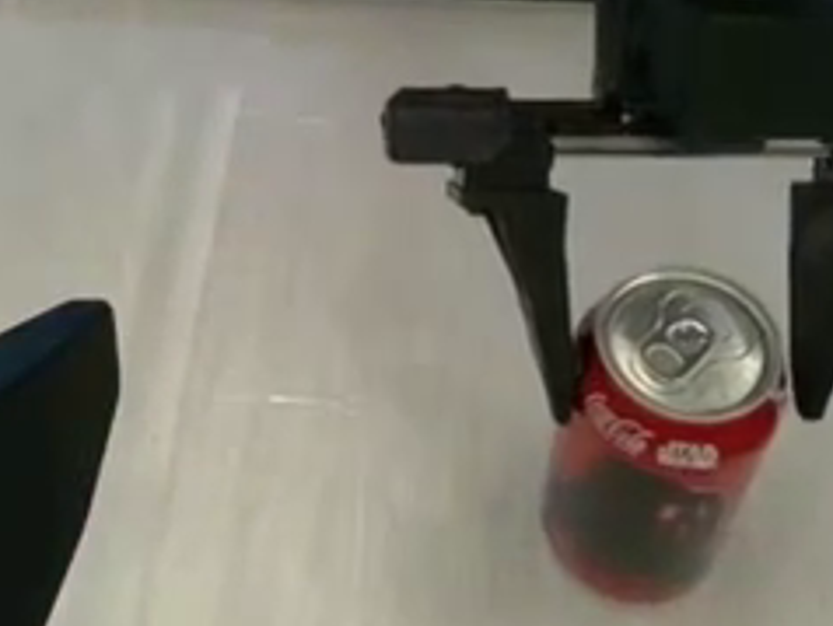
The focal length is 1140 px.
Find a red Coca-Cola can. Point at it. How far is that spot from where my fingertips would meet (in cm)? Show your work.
Where the fingertips would meet: at (497, 364), depth ≈ 11.0 cm
Red Coca-Cola can: at (666, 435), depth ≈ 32.1 cm
Ahead = object depth − fingertip depth = 32.1 − 11.0 = 21.1 cm
Right of the fingertips ≈ 6.8 cm
Down from the fingertips ≈ 5.7 cm
Total distance = √(ahead² + right² + down²) = √(21.1² + 6.8² + 5.7²) = 22.9 cm
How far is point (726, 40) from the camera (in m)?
0.261
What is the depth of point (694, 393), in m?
0.318
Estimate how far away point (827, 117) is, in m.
0.270
